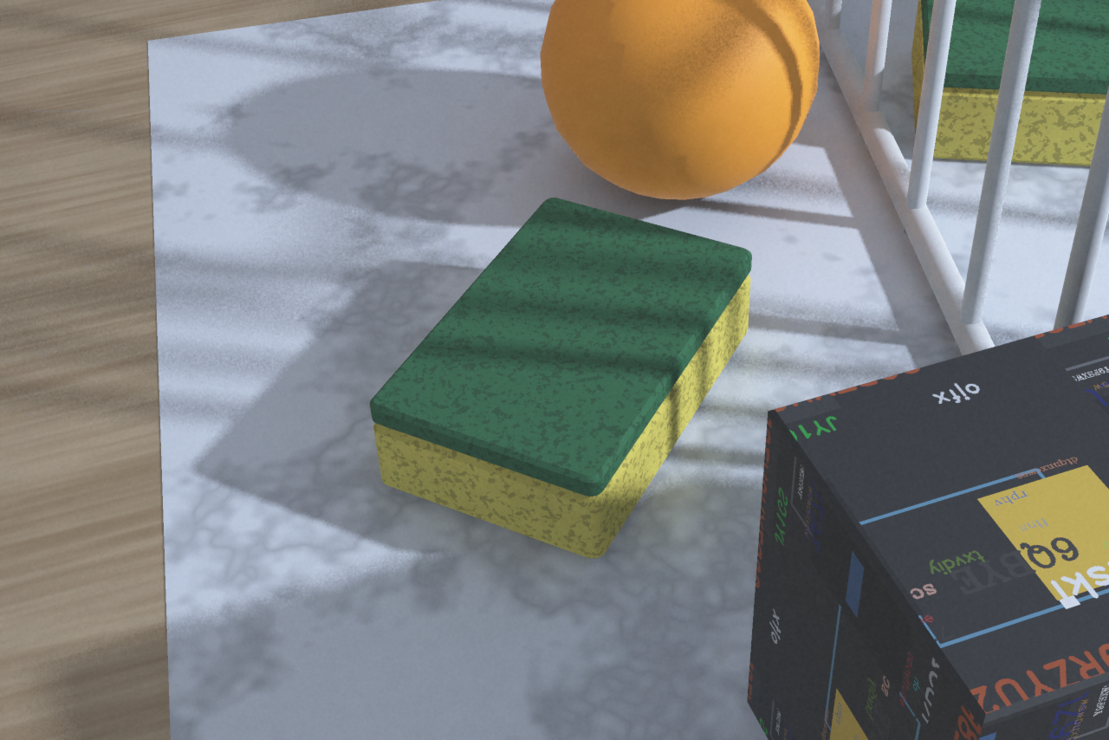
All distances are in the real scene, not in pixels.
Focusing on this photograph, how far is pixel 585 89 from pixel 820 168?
0.083 metres

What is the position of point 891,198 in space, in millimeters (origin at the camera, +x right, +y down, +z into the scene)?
(92, -47, 422)

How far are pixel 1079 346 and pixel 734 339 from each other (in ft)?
0.412

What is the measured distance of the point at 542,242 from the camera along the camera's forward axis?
0.377 m

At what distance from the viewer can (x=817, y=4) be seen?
495mm

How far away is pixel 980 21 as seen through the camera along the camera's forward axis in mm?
441

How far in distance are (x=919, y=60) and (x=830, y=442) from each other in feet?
0.783

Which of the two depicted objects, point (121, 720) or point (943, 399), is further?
point (121, 720)

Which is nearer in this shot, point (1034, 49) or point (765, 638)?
point (765, 638)

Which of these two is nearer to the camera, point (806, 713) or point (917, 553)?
point (917, 553)

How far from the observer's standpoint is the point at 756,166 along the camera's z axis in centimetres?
40.9

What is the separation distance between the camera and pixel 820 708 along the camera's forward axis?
0.264m

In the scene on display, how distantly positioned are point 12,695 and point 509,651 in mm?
101

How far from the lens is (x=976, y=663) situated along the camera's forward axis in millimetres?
212

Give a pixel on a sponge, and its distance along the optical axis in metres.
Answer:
[564, 374], 0.340 metres

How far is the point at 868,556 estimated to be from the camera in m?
0.228

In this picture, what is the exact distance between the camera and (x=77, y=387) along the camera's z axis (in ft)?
1.259

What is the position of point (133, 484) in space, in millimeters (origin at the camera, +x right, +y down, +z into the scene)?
(-97, 27, 358)
